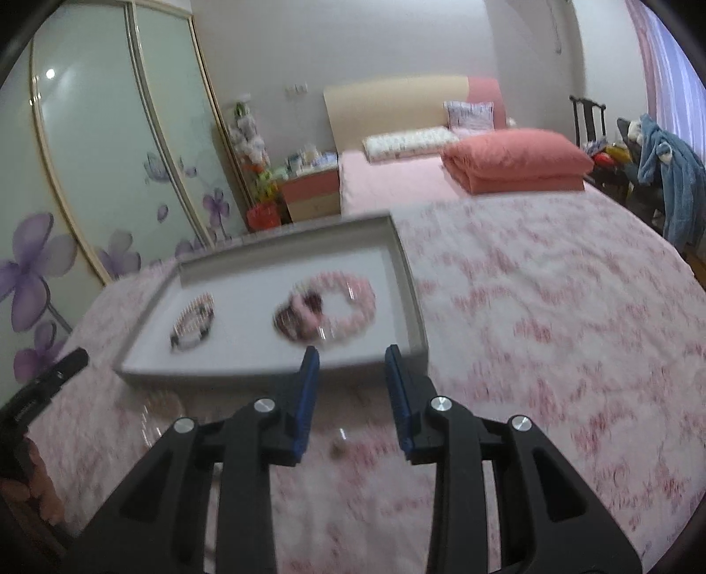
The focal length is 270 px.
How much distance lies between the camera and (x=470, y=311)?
8.68 inches

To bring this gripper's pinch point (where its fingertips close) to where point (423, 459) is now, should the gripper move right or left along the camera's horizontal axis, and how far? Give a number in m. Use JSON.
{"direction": "right", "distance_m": 0.019}

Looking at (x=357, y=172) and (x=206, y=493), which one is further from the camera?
(x=357, y=172)

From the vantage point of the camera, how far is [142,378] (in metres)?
0.20

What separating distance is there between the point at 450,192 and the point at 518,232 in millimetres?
948

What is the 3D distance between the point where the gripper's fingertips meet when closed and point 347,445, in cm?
7.1

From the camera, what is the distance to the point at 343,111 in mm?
1793

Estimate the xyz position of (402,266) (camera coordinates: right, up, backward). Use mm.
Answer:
(50, 22, -262)

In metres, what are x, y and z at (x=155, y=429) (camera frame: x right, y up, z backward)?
(-0.185, -0.133, -0.179)

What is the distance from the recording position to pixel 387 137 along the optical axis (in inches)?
70.90

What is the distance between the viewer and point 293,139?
1.97 meters

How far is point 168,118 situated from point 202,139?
15.98 inches

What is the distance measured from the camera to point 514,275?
24.0 cm

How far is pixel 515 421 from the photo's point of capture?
0.06m

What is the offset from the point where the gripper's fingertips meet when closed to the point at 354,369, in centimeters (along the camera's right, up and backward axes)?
(0.1, -1.6, -4.0)

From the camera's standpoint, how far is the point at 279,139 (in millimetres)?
1963

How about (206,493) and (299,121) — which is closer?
(206,493)

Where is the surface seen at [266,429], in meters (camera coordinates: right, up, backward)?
(-0.025, -0.041, -0.068)

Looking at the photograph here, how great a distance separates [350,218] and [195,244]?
1521mm

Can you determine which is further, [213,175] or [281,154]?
[281,154]

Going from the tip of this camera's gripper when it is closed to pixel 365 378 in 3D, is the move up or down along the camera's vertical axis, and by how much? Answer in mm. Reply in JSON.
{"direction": "down", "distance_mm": 24}

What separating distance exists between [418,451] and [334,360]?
152 millimetres

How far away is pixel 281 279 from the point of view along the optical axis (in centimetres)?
31.5

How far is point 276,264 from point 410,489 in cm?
29.7

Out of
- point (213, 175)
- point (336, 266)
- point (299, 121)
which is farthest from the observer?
point (299, 121)

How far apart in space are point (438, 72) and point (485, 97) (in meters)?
0.44

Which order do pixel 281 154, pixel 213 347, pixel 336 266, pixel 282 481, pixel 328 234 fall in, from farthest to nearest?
1. pixel 281 154
2. pixel 328 234
3. pixel 336 266
4. pixel 213 347
5. pixel 282 481
